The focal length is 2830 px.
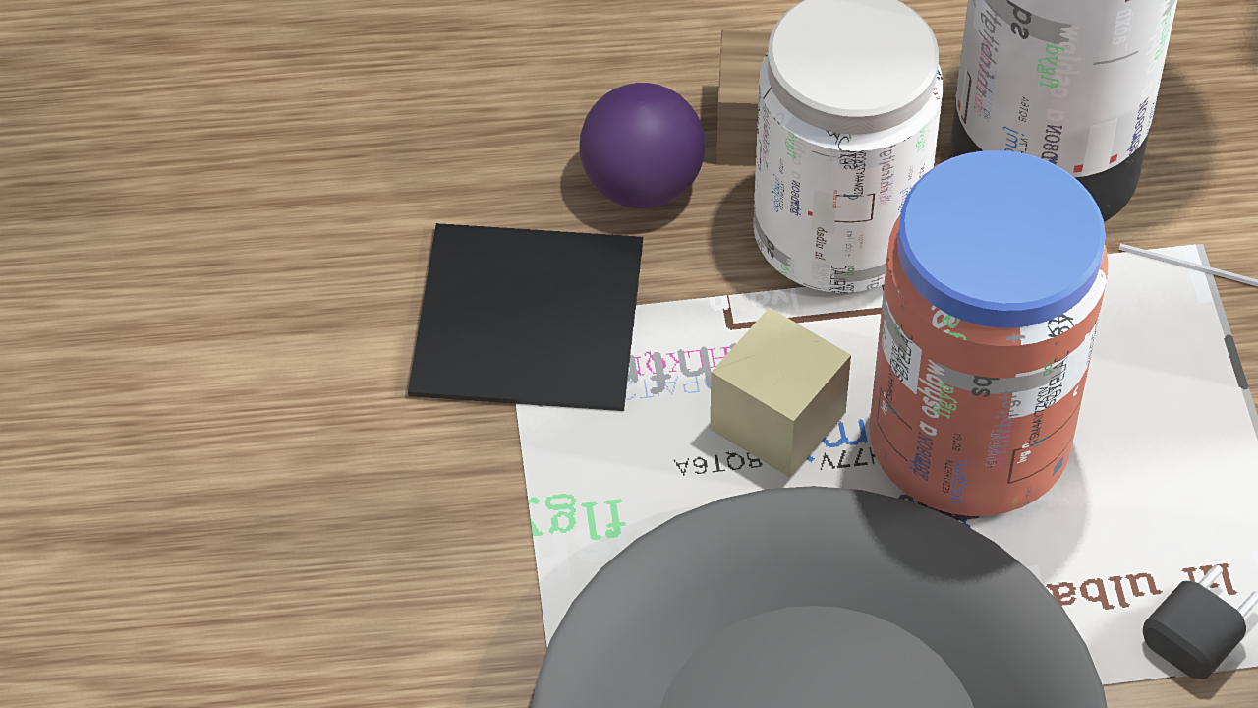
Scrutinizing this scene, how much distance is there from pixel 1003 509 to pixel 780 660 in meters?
0.117

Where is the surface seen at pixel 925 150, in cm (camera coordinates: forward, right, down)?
(119.8, 12.6, -8.6)

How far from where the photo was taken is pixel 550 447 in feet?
3.972

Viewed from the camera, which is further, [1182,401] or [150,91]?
[150,91]

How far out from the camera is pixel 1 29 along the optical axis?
1.359m

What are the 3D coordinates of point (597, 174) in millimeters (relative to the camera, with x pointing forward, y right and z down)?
(1260, -14, -80)

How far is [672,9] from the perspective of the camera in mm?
1363

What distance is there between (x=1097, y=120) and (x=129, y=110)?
1.477 feet

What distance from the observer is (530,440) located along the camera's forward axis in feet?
3.980

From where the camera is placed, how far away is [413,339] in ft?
4.090

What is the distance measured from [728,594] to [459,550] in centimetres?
11.5

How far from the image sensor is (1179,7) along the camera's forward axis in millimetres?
1360

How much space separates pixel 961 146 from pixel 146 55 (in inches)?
15.34

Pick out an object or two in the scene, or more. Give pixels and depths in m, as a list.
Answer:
- tile (528,317): 1.248 m
- cube (779,391): 1.175 m

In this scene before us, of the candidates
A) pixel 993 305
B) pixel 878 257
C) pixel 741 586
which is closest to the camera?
pixel 993 305

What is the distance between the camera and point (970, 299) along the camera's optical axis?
107.4cm

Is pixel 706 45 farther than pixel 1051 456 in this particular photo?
Yes

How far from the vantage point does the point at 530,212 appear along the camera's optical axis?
4.228 feet
